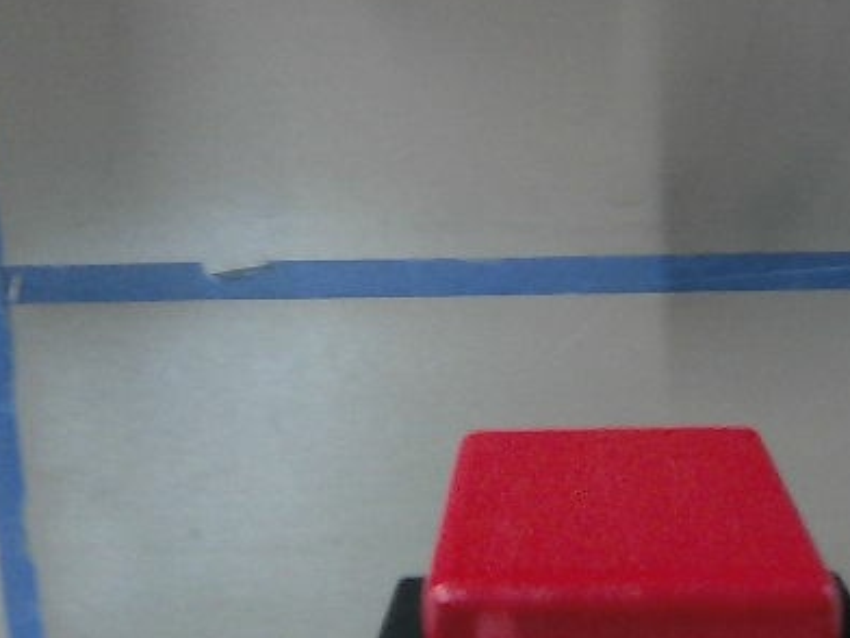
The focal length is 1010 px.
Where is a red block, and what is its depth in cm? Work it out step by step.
Position in the image: (634, 600)
Opposite edges: (423, 607), (838, 607)
Size in the image = 838 − 423 = 415 px
Real size ≈ 5.0 cm
Distance = focal length × real size ÷ size in the image = 1010 × 5.0 ÷ 415 = 12.2 cm
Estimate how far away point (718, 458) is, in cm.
15.0
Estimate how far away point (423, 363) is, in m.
0.26
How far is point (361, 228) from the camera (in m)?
0.25
